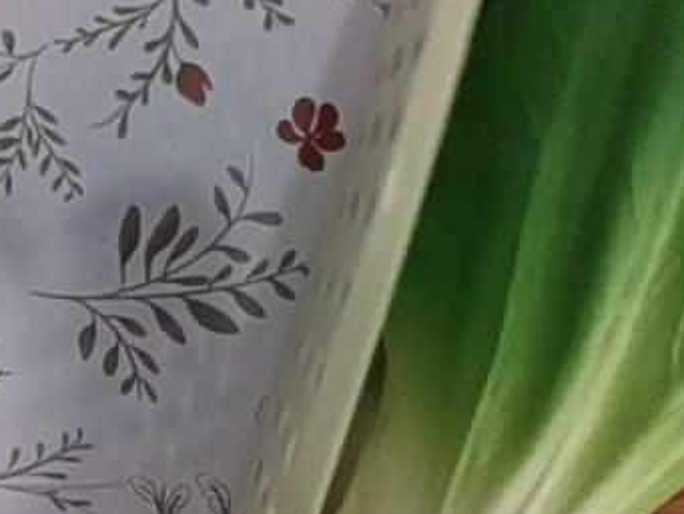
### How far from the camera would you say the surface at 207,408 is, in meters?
0.164 meters.

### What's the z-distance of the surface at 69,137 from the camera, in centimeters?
15.0 centimeters.

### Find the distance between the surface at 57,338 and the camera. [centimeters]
15.4 centimeters.

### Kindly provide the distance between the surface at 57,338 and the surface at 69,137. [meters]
0.048 meters.

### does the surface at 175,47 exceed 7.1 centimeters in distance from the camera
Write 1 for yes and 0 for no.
1

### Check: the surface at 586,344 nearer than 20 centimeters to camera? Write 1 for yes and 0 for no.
1

